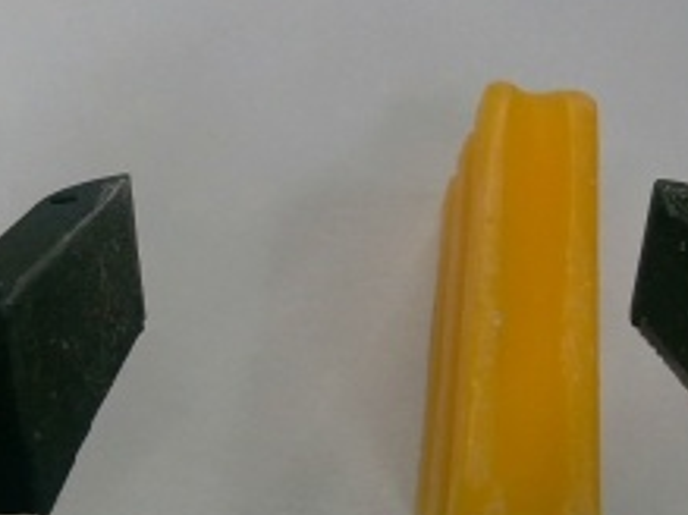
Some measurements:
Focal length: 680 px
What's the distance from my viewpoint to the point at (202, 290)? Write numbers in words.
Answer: two hundred twenty-three millimetres
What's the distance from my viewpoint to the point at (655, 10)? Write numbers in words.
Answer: two hundred sixty millimetres
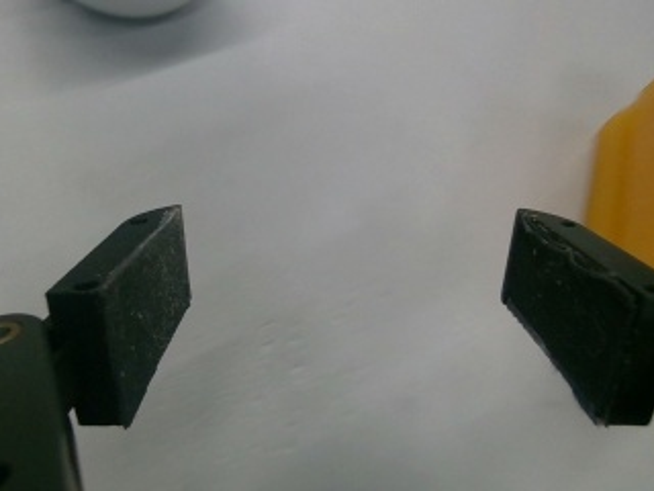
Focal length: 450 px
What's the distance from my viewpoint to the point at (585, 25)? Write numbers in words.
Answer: two hundred forty-one millimetres
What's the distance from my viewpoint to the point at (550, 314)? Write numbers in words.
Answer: ninety millimetres
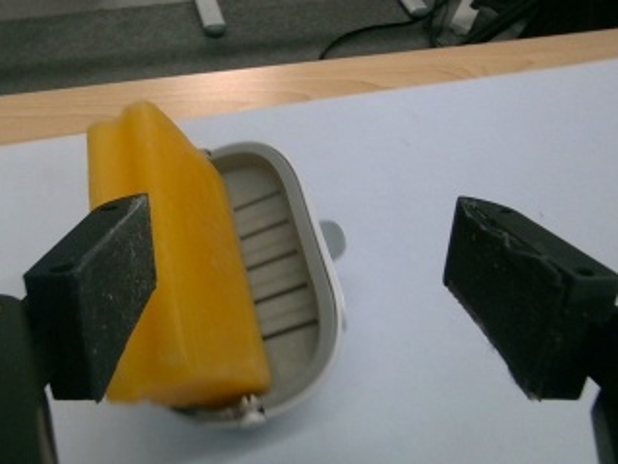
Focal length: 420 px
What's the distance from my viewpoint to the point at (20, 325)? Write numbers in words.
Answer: sixty-three millimetres
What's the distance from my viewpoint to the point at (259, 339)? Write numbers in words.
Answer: one hundred seventy-eight millimetres
